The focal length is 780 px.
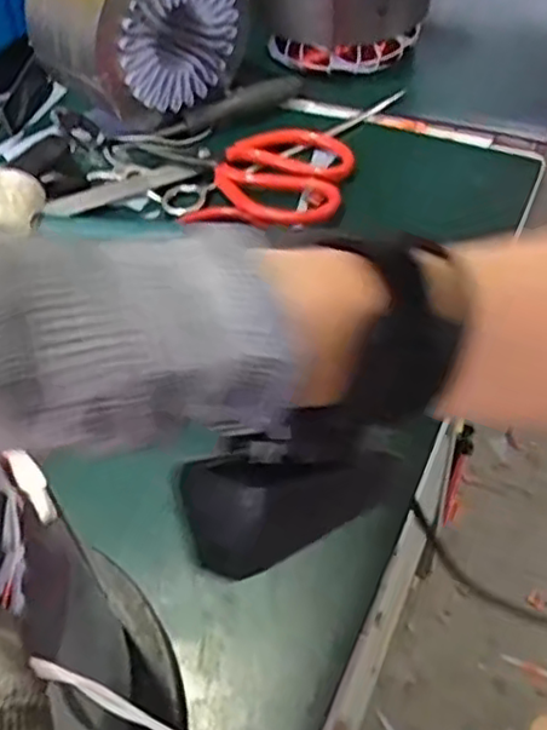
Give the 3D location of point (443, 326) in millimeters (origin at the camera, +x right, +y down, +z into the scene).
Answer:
(45, -10, 208)

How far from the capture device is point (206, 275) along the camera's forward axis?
0.550 feet

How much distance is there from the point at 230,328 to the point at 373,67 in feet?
1.767

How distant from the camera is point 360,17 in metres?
0.605

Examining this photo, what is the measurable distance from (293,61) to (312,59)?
0.065 ft

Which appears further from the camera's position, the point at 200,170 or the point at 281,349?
the point at 200,170

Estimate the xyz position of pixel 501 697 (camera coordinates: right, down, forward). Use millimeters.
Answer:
(291, 424, 1032)

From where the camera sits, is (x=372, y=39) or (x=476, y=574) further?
(x=476, y=574)

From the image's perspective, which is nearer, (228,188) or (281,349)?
(281,349)

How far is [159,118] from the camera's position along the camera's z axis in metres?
0.593

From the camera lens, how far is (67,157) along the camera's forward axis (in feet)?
1.833

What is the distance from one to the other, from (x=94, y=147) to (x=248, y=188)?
0.451 feet

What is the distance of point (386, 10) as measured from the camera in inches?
23.99

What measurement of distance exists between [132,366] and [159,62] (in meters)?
0.471

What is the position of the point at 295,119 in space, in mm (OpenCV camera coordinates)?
(18, -192, 597)

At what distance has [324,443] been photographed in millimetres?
217

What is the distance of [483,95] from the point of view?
95.0 cm

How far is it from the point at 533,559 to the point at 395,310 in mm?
970

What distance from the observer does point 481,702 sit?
1.032 metres

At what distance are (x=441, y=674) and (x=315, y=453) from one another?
0.934m

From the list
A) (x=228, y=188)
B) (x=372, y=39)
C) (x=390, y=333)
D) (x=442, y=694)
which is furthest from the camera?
(x=442, y=694)

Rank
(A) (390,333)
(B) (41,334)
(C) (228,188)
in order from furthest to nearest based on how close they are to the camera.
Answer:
(C) (228,188) → (A) (390,333) → (B) (41,334)

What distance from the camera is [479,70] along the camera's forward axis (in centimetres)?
89.1
